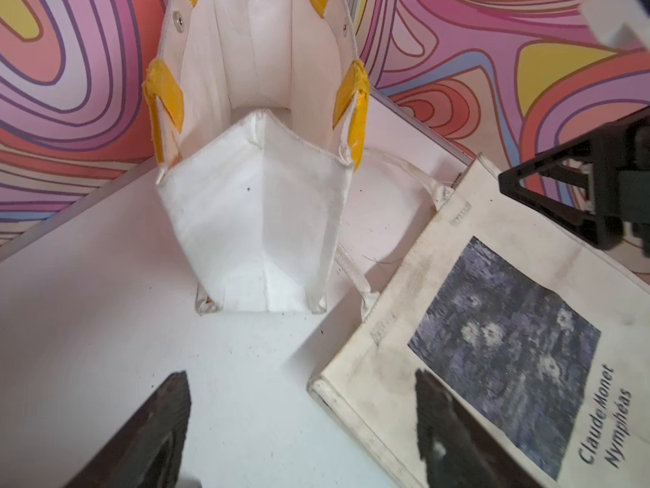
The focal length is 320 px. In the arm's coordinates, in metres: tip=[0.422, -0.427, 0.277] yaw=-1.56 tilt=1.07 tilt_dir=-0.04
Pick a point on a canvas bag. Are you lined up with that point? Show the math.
Canvas bag: at (257, 84)
Where the gripper would land if lowered straight down: (275, 427)
Offset right in the picture ≈ -0.045 m
Offset up in the picture ≈ 0.403 m
Picture right, in the arm's axes = (cos(yaw), sin(yaw)) = (cos(-1.56), sin(-1.56)) = (0.011, -1.000)
Picture up, in the arm's axes = (-sin(yaw), cos(yaw)) = (1.000, 0.011)
Move = offset right × picture right + offset up × picture up = -0.045 × (0.011, -1.000) + 0.403 × (1.000, 0.011) = (0.403, 0.049) m
Goal = tip + move = (0.422, -0.427) + (0.403, 0.049) = (0.825, -0.378) m
Length of the move = √(0.403² + 0.049²) = 0.406 m
Lined up (within 0.02 m)? 0.406 ≥ 0.02, so no
